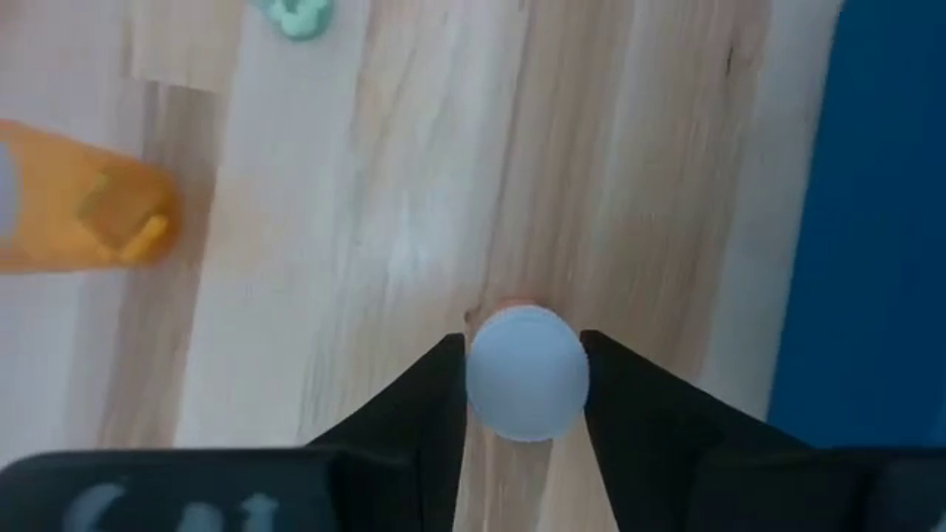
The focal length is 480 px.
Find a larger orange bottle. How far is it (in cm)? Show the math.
Pixel: (90, 206)
Endpoints: (90, 147), (90, 268)
Apparent size = 268 - 147 = 121 px
True size ≈ 3.4 cm
Depth = focal length * true size / apparent size = 480 * 3.4 / 121 = 13.5 cm
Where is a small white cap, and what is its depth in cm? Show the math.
Pixel: (526, 359)
Endpoints: (527, 305), (527, 441)
Apparent size = 441 - 305 = 136 px
True size ≈ 2.7 cm
Depth = focal length * true size / apparent size = 480 * 2.7 / 136 = 9.5 cm
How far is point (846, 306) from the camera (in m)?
0.13
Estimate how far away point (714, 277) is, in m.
0.15
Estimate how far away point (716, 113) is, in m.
0.15
